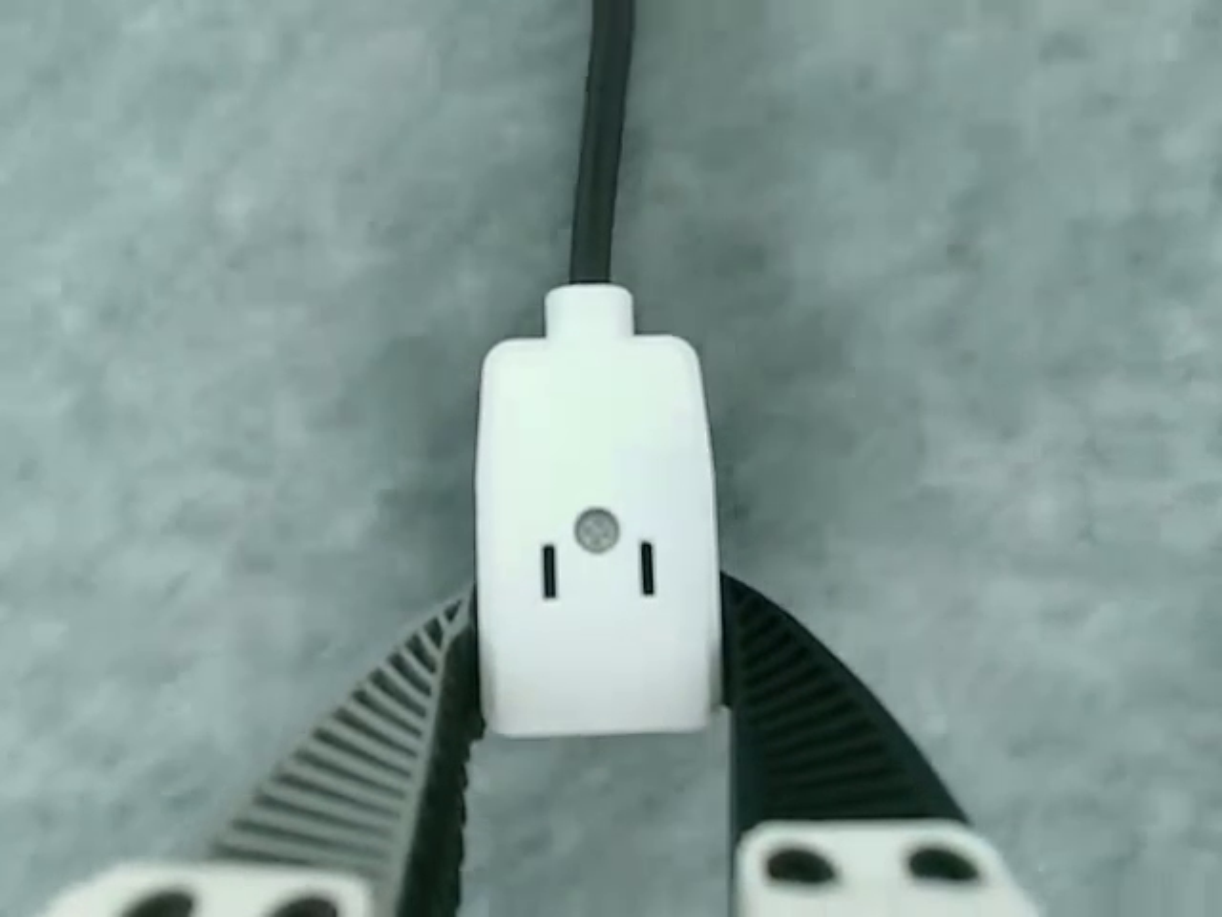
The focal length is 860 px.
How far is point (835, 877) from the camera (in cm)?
7.1
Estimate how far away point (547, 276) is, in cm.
12.1
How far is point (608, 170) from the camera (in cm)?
11.0
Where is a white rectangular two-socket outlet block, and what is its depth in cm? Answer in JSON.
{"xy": [596, 495], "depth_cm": 10.1}
